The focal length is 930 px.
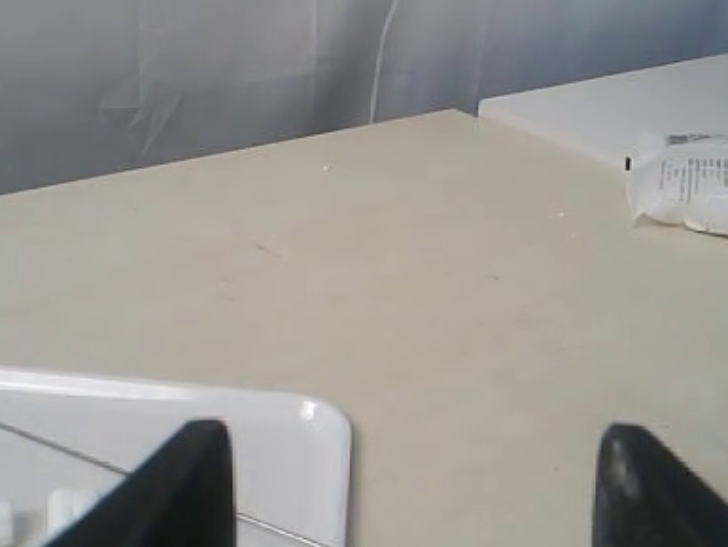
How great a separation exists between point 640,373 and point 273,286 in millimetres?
260

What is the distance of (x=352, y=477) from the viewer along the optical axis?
0.493 m

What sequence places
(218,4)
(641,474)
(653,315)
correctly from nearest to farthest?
(641,474) → (653,315) → (218,4)

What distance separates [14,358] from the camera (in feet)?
1.814

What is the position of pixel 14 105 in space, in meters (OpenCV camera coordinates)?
(-0.308, -0.149, 0.839)

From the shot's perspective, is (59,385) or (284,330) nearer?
(59,385)

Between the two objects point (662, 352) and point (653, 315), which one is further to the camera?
point (653, 315)

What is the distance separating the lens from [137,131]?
93.9 centimetres

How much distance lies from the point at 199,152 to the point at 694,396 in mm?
602

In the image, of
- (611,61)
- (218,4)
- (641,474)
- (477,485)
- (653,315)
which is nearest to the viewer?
(641,474)

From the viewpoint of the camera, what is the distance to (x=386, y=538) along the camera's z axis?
18.02 inches

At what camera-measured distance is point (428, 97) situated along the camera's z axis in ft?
4.074

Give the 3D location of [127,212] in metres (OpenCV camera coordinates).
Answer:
(-0.187, -0.048, 0.748)

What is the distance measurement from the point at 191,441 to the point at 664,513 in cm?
5.2

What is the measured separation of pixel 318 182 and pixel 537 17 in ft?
2.090

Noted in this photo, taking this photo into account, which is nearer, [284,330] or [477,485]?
[477,485]

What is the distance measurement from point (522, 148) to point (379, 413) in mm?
538

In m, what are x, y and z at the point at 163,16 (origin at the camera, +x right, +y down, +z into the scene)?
(-0.193, -0.248, 0.903)

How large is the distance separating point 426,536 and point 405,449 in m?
0.066

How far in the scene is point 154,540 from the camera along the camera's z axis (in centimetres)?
8.9

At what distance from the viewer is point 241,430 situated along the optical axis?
1.682ft

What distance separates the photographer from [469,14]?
1230mm

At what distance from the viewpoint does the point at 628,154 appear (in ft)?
3.255
